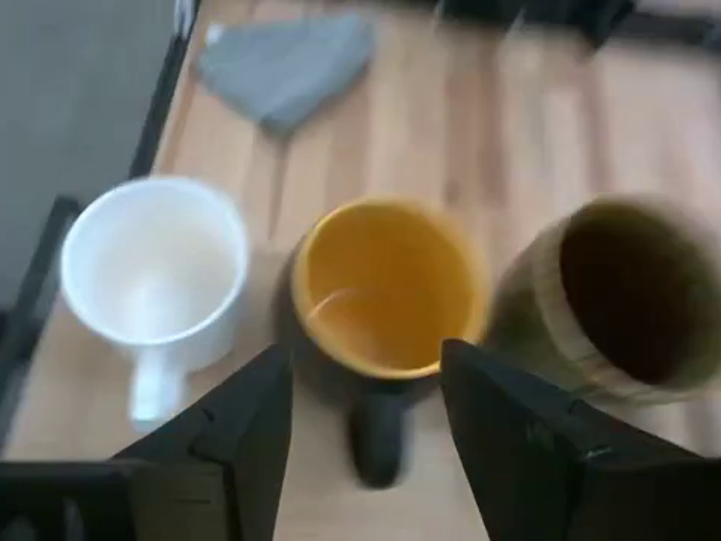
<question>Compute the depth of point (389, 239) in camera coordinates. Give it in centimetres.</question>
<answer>Point (389, 239) sits about 26.6 centimetres away.</answer>
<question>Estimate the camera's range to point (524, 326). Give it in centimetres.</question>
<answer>Roughly 25.7 centimetres.</answer>
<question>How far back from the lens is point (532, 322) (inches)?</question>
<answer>About 9.8 inches.</answer>
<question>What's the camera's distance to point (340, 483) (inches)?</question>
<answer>Estimated at 11.5 inches.</answer>
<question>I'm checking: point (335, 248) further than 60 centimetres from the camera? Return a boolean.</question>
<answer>False</answer>
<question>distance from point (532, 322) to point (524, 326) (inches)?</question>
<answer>Roughly 0.3 inches in a straight line.</answer>
